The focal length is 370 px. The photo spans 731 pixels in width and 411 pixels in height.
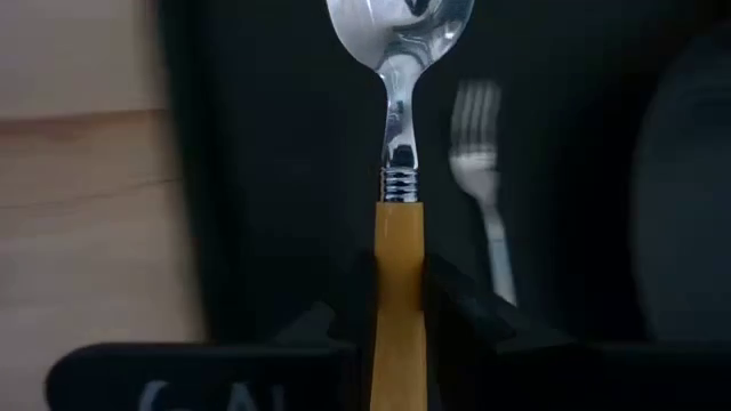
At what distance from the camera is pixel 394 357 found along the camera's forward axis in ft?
0.313

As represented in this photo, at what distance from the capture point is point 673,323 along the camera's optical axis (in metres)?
0.228

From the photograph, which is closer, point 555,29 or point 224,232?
point 224,232

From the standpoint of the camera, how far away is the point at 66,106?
0.484ft

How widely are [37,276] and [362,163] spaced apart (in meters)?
0.139

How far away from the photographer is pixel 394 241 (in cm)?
9.7

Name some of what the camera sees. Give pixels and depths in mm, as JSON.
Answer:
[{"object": "spoon", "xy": [399, 114], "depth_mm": 108}, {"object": "silver bowl", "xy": [399, 27], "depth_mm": 109}]

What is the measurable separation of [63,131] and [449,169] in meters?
0.174

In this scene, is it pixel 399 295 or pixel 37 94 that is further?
pixel 37 94

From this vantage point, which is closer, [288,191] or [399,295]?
[399,295]

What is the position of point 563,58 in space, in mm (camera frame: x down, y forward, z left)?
(-96, 234, -125)

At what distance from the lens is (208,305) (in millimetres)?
156

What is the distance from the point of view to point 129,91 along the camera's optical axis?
15.4 cm

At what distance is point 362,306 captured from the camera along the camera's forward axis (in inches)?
2.79

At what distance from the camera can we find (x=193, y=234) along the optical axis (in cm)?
15.7

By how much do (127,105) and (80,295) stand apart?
3.09 inches

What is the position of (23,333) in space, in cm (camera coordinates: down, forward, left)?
(4.6, 13.6, 12.8)
